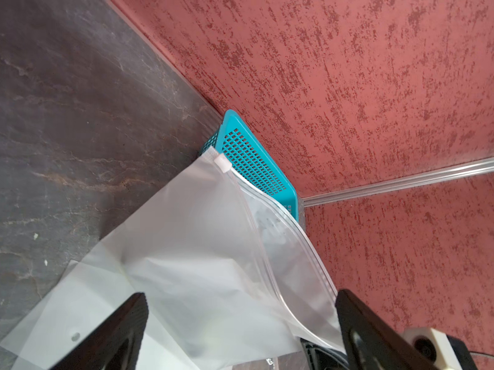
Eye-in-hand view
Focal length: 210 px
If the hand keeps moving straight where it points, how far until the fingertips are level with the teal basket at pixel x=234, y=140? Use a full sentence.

Along the gripper's pointing direction, the teal basket lies ahead of the fingertips by 39.9 centimeters.

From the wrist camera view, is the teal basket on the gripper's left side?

Yes.

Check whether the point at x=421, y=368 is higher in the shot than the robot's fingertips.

No.

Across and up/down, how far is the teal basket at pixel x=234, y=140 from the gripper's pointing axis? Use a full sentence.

The gripper should go 1.6 centimeters to the left and 4.4 centimeters down.

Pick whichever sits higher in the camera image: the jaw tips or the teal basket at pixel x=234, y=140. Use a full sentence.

The teal basket at pixel x=234, y=140 is higher in the camera image.

